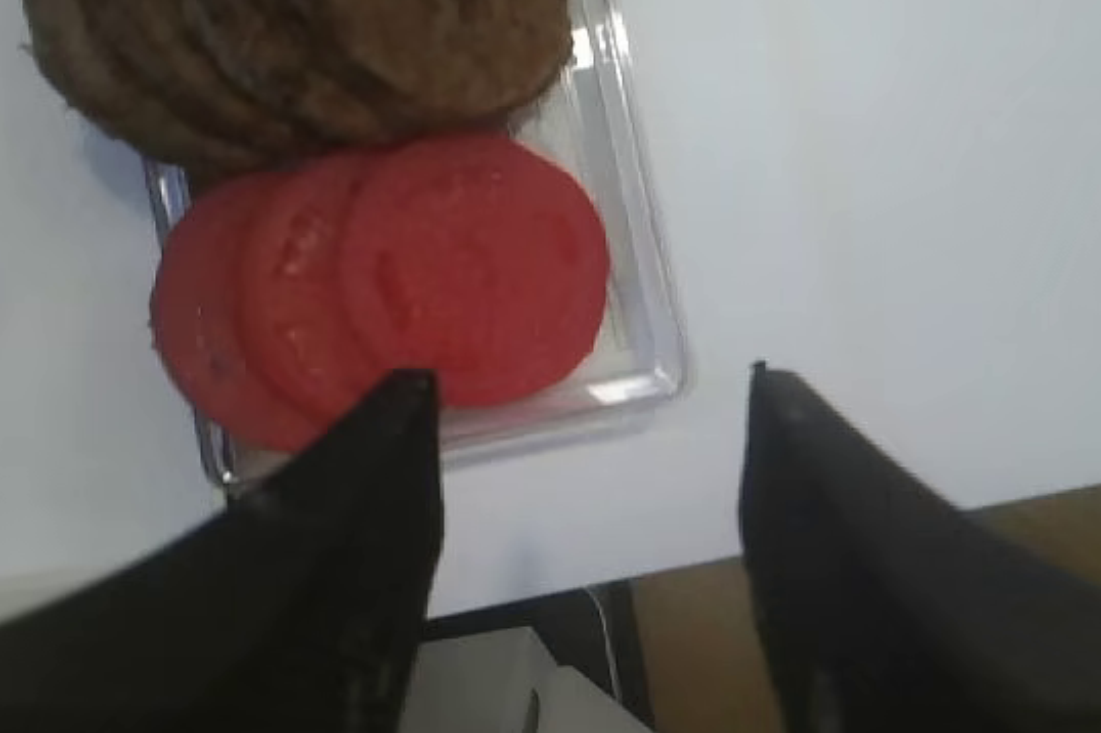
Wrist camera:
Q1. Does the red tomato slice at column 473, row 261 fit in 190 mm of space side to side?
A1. Yes

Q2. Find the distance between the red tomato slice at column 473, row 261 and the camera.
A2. 28.6 cm

